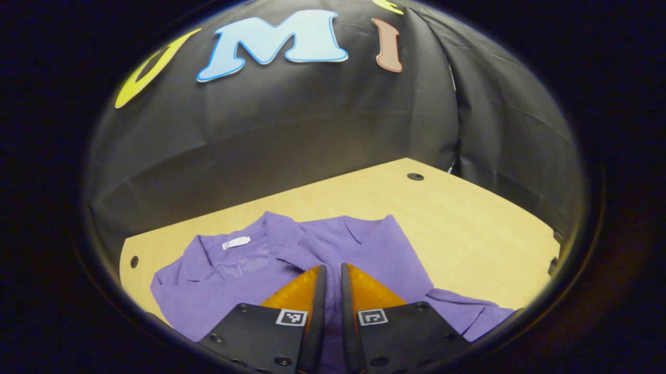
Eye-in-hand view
From where the picture was taken, the point at (370, 193) is about 383 mm away.
From the viewpoint of this photo, the point at (420, 182) is 408 mm away.
Between the point at (244, 235) and the point at (387, 150), the one lying at greater depth is the point at (387, 150).
Of the point at (434, 94) and the point at (321, 113), the one nearer the lens is the point at (321, 113).
A straight line from the point at (420, 182) to the point at (370, 193) would be 154 mm long.
